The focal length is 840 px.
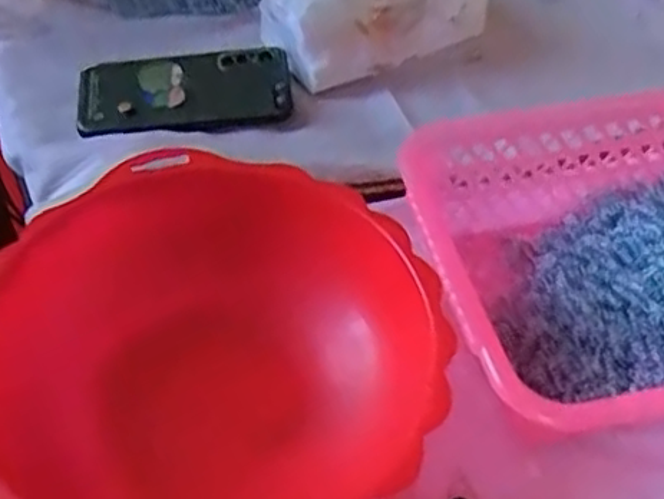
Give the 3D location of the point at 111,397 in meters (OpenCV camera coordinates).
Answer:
(-0.131, 0.088, 0.486)

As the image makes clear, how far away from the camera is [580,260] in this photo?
1.687 feet

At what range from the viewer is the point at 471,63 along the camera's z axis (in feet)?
2.23

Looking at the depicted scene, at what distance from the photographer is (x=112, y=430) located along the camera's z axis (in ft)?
1.59

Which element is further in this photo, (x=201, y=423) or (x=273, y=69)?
(x=273, y=69)

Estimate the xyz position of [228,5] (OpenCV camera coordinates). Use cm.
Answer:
(-8.9, -20.9, 71.6)

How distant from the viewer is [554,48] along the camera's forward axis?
69.8 cm

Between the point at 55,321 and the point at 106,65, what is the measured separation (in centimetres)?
27.2

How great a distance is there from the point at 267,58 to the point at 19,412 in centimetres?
34.2

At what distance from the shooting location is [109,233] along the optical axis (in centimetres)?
48.4

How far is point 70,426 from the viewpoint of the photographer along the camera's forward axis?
46.7cm

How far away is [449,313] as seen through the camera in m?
0.43

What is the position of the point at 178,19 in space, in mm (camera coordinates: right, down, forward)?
(-131, -196, 711)

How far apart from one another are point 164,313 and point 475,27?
1.176ft

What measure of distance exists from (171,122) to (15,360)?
0.23 meters

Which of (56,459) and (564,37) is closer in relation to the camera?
(56,459)

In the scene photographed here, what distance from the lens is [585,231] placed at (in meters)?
0.54

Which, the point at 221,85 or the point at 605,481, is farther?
the point at 221,85

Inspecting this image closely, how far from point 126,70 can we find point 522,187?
1.022 ft

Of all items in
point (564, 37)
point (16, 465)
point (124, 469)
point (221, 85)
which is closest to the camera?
point (16, 465)

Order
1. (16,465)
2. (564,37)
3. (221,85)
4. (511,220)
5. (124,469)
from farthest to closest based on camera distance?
(564,37), (221,85), (511,220), (124,469), (16,465)

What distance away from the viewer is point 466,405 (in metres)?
0.47

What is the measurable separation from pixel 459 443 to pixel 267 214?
0.17 meters
